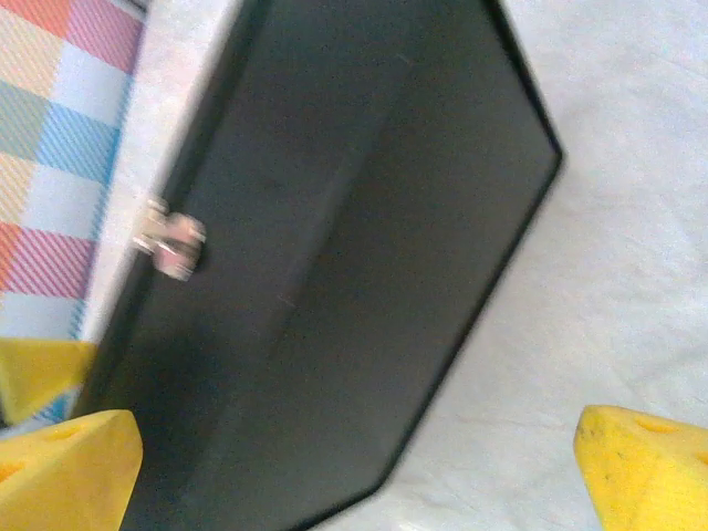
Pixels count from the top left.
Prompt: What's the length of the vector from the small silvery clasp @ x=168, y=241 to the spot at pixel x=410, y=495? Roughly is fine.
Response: about 22 cm

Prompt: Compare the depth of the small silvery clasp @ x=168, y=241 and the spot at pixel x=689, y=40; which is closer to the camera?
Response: the small silvery clasp @ x=168, y=241

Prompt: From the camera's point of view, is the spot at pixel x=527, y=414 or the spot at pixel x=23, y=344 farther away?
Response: the spot at pixel x=527, y=414

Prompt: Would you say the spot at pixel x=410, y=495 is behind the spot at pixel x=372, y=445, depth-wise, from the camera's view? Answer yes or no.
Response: yes

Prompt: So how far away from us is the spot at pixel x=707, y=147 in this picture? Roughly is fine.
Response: about 22 cm

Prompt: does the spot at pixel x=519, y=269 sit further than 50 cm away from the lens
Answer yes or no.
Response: no

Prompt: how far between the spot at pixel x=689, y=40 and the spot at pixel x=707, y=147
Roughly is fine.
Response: about 6 cm

